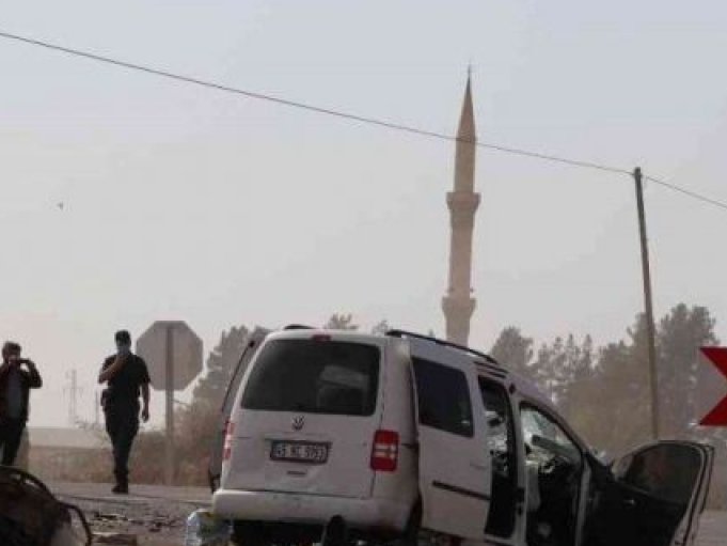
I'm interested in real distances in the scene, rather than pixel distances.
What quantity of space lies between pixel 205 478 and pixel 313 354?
2799 centimetres

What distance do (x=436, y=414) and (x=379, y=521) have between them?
955 mm

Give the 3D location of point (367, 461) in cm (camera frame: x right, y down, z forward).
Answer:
(3, 143, 1963)

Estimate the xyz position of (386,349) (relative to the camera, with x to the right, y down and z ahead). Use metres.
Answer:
(0.18, 0.59, 19.83)

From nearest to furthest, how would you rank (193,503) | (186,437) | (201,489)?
(193,503)
(201,489)
(186,437)

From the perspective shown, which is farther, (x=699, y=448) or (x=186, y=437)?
(x=186, y=437)

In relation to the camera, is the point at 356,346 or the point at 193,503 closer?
the point at 356,346

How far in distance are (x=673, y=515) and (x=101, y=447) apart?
4823 cm

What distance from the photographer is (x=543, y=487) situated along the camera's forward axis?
20.9m

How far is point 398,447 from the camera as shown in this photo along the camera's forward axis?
64.5 feet

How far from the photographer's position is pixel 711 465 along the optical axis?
2124cm

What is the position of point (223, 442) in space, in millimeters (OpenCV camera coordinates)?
(-1107, 1345, 20384)

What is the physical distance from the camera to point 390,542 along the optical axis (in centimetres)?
1971

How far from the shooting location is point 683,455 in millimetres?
20915

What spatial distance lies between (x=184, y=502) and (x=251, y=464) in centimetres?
859

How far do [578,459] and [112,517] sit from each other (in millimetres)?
5489

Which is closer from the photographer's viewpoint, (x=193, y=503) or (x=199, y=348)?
(x=193, y=503)

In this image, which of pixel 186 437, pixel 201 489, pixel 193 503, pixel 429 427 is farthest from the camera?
pixel 186 437

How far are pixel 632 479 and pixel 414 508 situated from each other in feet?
7.59

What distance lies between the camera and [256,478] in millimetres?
19970

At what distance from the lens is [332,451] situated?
19.8 meters

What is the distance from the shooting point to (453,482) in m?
19.8

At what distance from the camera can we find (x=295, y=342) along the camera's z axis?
2005cm
